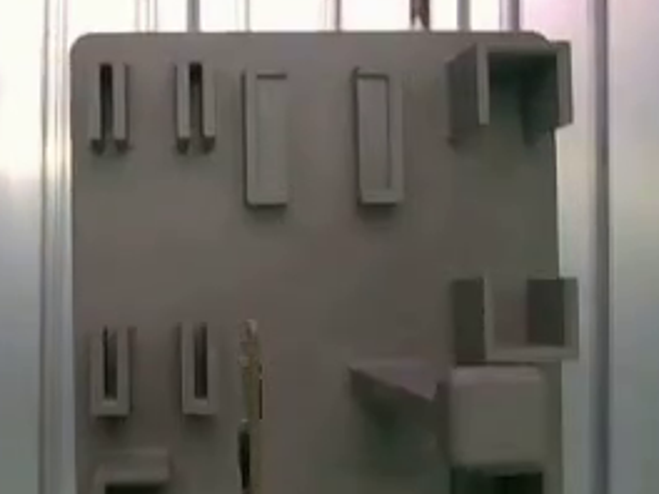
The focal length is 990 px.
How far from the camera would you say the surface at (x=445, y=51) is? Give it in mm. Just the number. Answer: 439
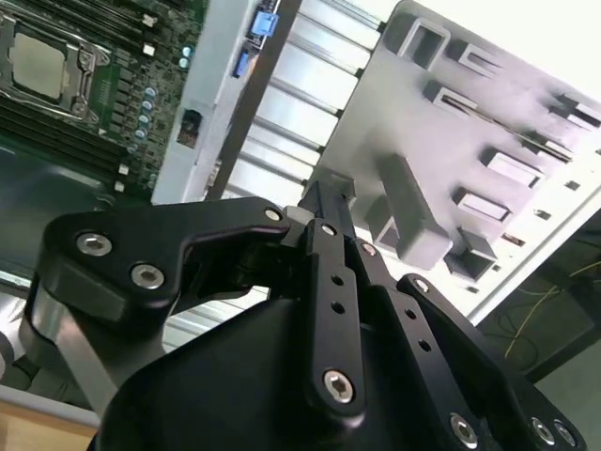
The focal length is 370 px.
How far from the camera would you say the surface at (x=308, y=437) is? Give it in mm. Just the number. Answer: 62
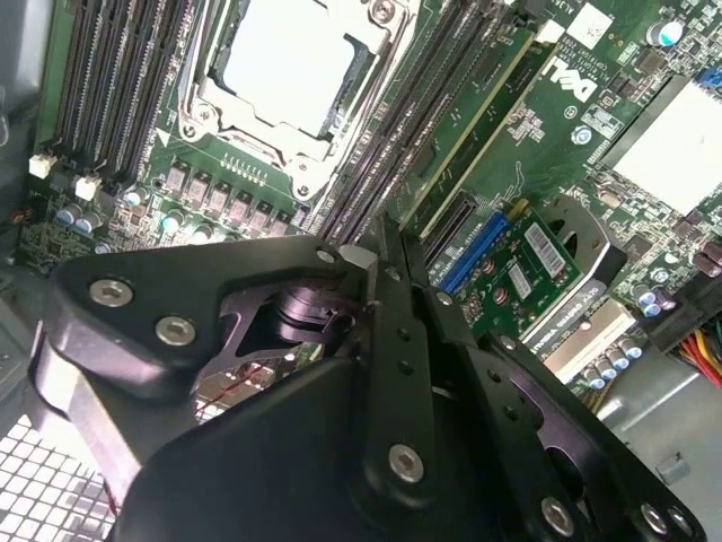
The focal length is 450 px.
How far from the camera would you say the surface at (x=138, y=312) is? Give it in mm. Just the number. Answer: 72
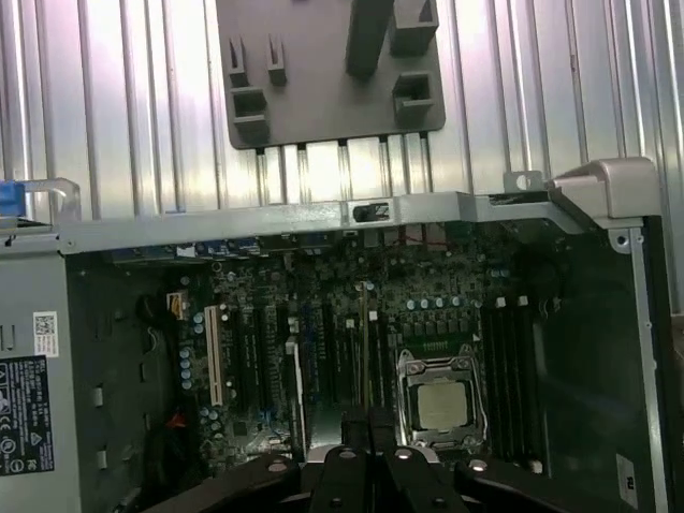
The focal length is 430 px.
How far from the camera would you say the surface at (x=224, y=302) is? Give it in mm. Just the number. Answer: 380
